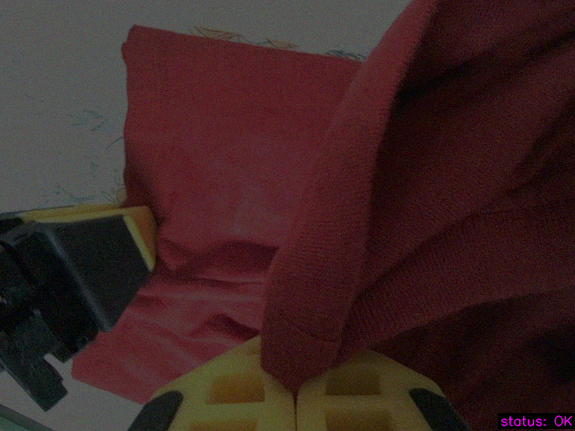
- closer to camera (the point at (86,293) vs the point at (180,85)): point at (86,293)
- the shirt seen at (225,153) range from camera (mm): 202
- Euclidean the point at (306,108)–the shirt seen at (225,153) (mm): 53
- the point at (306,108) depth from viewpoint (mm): 192
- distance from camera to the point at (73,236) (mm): 155
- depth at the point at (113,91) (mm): 217
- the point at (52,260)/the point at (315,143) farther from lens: point at (315,143)
